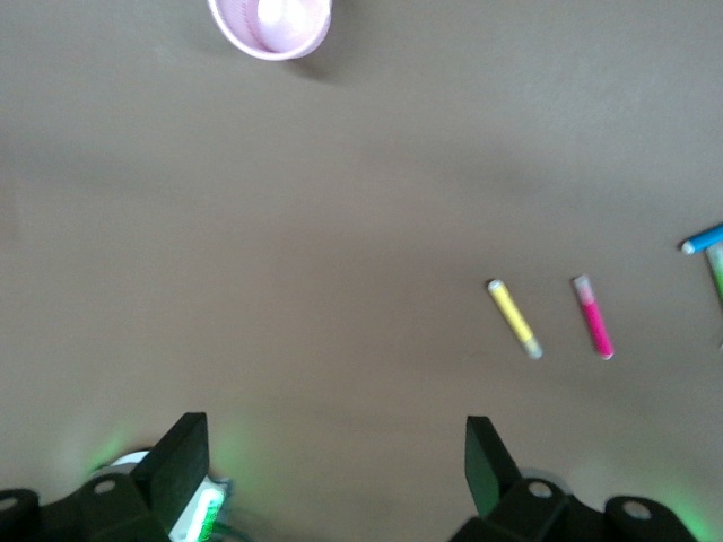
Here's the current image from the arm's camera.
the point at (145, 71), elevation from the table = 0.000 m
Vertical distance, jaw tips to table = 0.351 m
